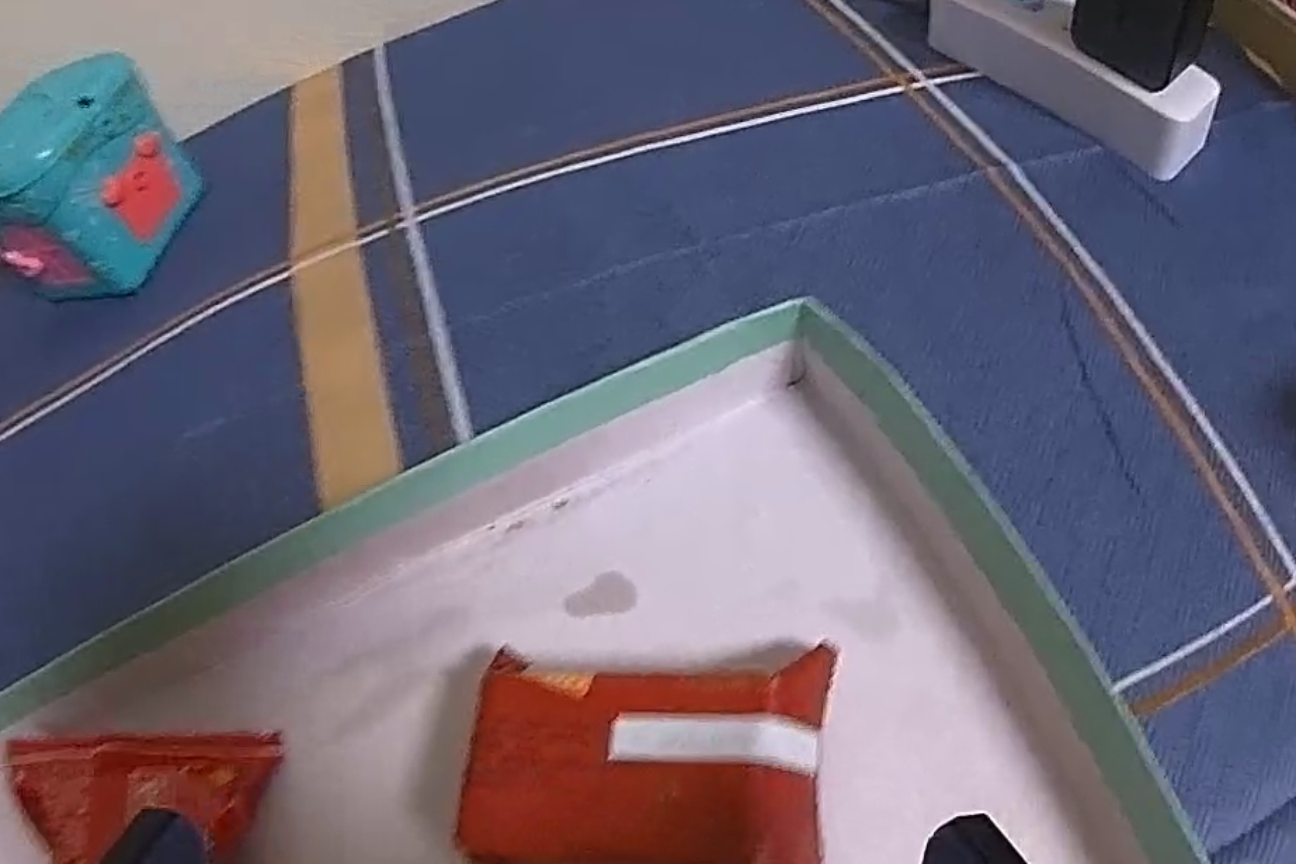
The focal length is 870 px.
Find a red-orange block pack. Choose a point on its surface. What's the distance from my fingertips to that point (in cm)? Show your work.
Where the fingertips would meet: pixel (562, 800), depth ≈ 12.9 cm
Red-orange block pack: pixel (648, 783), depth ≈ 16.3 cm
Ahead = object depth - fingertip depth = 16.3 - 12.9 = 3.4 cm
Right of the fingertips ≈ 1.7 cm
Down from the fingertips ≈ 0.6 cm
Total distance = √(ahead² + right² + down²) = √(3.4² + 1.7² + 0.6²) = 3.8 cm
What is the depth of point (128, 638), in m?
0.212
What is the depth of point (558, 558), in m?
0.219
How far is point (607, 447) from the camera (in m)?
0.220
